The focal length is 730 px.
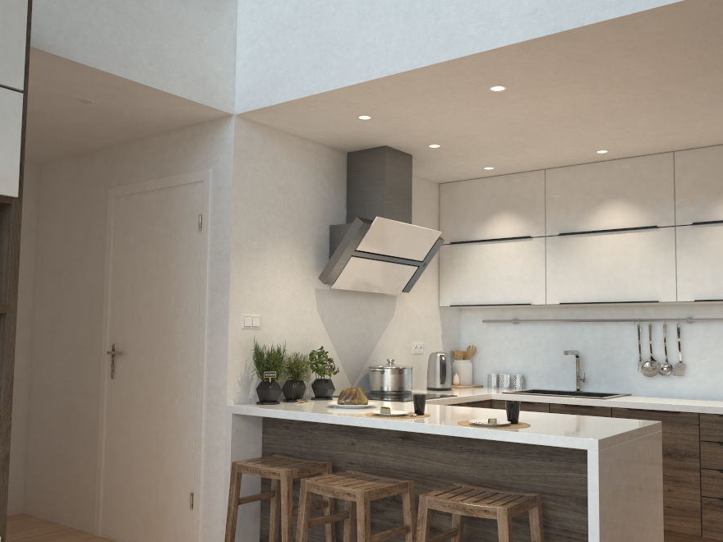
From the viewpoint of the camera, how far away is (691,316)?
15.4 feet

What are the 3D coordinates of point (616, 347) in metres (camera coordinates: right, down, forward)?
(1.75, 0.53, 4.96)

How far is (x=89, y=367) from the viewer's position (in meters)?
4.62

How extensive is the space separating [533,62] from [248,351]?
2065mm

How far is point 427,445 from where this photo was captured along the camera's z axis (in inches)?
130

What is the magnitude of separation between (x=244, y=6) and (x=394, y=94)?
1053 millimetres

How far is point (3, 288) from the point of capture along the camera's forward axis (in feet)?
8.67

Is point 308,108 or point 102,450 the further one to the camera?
point 102,450

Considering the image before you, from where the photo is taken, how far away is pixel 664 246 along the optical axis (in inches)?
178

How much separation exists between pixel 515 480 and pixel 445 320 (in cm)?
260

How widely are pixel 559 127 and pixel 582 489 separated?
6.87 ft

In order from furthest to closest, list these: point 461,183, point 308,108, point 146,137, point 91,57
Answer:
point 461,183 → point 146,137 → point 308,108 → point 91,57

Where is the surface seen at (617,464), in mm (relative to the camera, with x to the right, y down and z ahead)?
(977, 739, 2747)

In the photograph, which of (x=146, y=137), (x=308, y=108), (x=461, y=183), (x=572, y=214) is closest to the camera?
(x=308, y=108)

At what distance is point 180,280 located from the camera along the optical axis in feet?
13.5

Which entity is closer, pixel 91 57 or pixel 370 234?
pixel 91 57

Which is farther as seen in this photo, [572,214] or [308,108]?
[572,214]

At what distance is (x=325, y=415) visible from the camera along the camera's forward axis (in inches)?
134

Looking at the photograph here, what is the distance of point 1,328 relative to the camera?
2633 millimetres

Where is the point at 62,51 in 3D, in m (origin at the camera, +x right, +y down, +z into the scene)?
(-1.29, -0.95, 3.19)

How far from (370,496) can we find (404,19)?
2.08 metres

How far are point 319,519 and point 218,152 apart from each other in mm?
2022

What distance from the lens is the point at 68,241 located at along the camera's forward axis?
4879 mm
